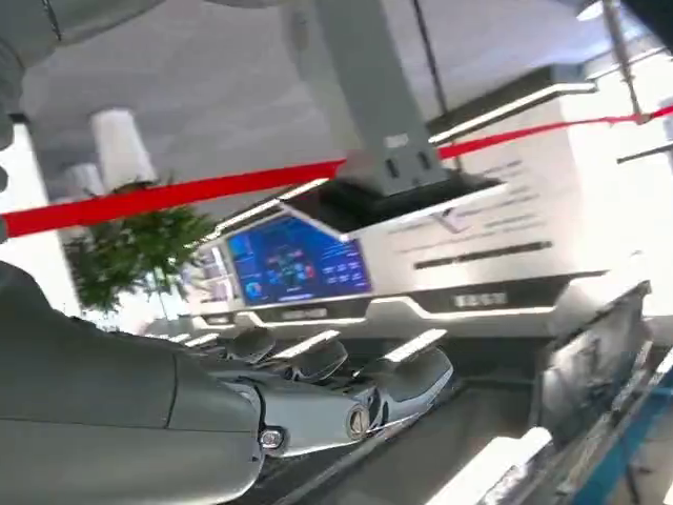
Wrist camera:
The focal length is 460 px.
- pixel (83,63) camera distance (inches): 75
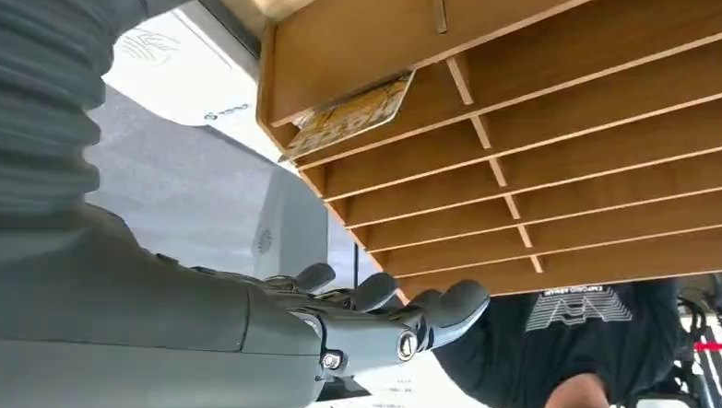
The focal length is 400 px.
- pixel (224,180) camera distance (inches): 84
